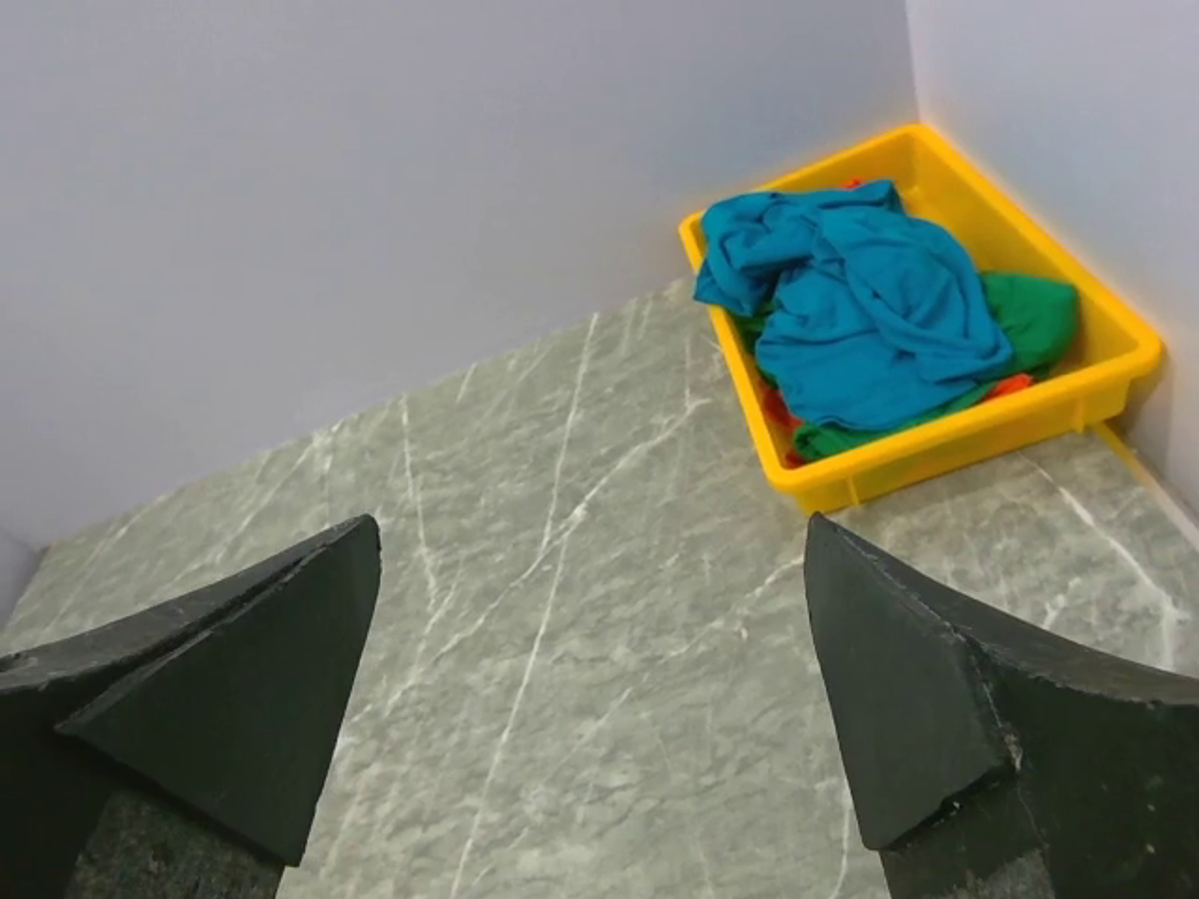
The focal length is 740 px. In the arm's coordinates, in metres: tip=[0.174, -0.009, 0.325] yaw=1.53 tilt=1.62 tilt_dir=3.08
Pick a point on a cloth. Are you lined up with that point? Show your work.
Cloth: pixel (881, 332)
Going straight down, the gripper lands at: (859, 891)
Gap right in the picture ≈ 0.096 m
Gap up in the picture ≈ 0.325 m
Picture right, in the arm's axes = (cos(yaw), sin(yaw)) = (cos(1.53), sin(1.53)) = (0.041, 0.999)
Picture up, in the arm's axes = (-sin(yaw), cos(yaw)) = (-0.999, 0.041)
Move = gap right * picture right + gap up * picture up = 0.096 * (0.041, 0.999) + 0.325 * (-0.999, 0.041) = (-0.321, 0.109) m
Goal = tip + move = (0.174, -0.009) + (-0.321, 0.109) = (-0.147, 0.100) m
Length of the move = sqrt((-0.321)^2 + 0.109^2) = 0.339 m
Lined up (within 0.02 m)? 0.339 >= 0.02, so no
